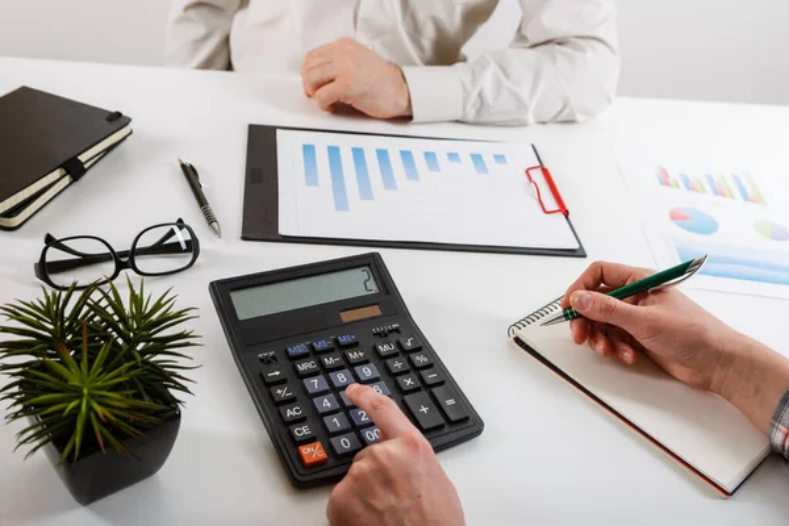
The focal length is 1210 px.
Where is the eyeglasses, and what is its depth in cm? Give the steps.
Location: (111, 262)
Opposite edges: (33, 268), (199, 245)
Size in pixels = √((199 - 33)² + (268 - 245)²) = 168 px
True size ≈ 12.6 cm
Distance = focal length · true size / size in pixels = 1210 · 12.6 / 168 = 90.8 cm
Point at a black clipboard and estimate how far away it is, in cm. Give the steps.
Location: (270, 204)
Opposite edges: (246, 183), (583, 257)
Size in pixels = √((583 - 246)² + (257 - 183)²) = 345 px
True size ≈ 29.1 cm
Distance = focal length · true size / size in pixels = 1210 · 29.1 / 345 = 102.1 cm
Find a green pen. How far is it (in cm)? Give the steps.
Location: (641, 287)
Opposite edges: (541, 325), (705, 261)
Size in pixels = √((705 - 541)² + (325 - 261)²) = 176 px
True size ≈ 13.0 cm
Distance = focal length · true size / size in pixels = 1210 · 13.0 / 176 = 89.4 cm
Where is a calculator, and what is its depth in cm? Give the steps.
Location: (333, 355)
Opposite edges: (215, 282), (459, 442)
Size in pixels = √((459 - 215)² + (442 - 282)²) = 292 px
True size ≈ 20.3 cm
Distance = focal length · true size / size in pixels = 1210 · 20.3 / 292 = 84.1 cm
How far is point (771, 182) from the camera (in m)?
1.182
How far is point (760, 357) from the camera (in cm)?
86.8
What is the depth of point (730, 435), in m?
0.840
